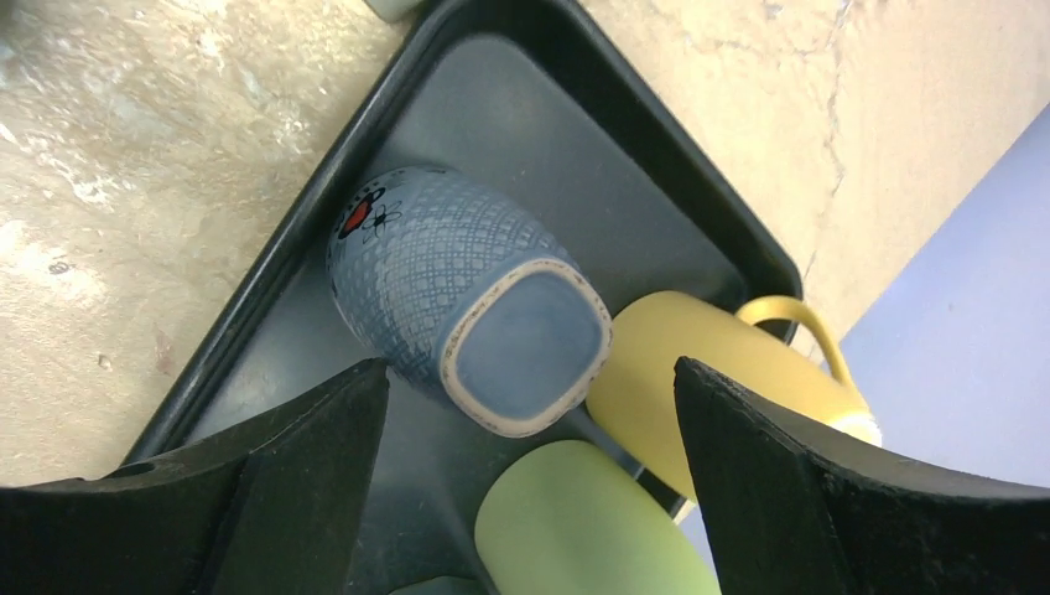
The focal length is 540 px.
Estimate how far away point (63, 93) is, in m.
0.140
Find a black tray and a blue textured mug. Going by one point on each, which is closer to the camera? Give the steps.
Black tray: at (511, 99), depth ≈ 19.6 cm
Blue textured mug: at (464, 294), depth ≈ 12.6 cm
Depths: 12.6 < 19.6
Closer to the camera: blue textured mug
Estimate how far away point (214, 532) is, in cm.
6.7
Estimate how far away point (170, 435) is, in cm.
16.0
